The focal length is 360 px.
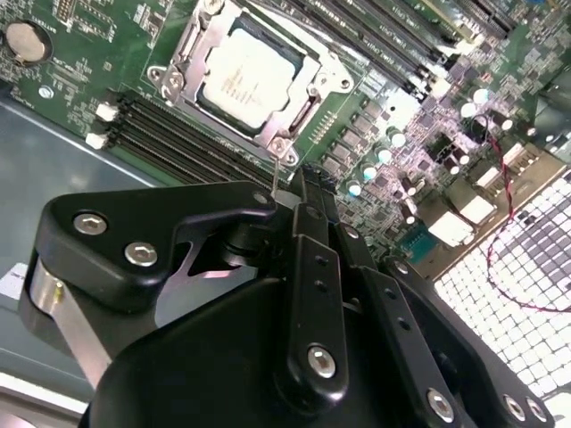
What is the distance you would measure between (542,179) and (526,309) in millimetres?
75

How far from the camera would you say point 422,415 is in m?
0.060

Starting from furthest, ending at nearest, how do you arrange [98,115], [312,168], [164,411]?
1. [98,115]
2. [312,168]
3. [164,411]

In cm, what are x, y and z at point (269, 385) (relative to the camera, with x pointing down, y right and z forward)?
(3.0, -0.2, 6.2)

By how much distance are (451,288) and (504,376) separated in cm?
13.7

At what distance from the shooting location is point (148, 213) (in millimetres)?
83

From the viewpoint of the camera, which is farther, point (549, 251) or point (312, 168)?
point (549, 251)

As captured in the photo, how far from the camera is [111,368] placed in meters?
0.055

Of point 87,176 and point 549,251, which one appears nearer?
point 87,176

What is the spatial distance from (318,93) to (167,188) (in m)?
0.133

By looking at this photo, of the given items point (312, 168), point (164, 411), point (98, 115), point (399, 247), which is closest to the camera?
point (164, 411)

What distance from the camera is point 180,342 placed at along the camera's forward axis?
61mm

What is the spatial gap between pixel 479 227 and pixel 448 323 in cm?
13.9

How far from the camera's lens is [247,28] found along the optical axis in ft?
0.606

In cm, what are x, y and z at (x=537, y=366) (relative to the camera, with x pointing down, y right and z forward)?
(6.7, 10.9, 15.0)

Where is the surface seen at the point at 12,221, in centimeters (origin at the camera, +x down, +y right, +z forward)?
(0.7, -21.3, 27.5)

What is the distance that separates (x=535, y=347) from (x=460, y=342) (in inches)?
3.66

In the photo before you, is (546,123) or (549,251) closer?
(546,123)

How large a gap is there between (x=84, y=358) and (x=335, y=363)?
0.049 metres

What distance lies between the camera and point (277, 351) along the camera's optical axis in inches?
2.60

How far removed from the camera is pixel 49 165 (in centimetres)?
22.2

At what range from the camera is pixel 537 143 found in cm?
20.3

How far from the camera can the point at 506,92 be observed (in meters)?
0.200
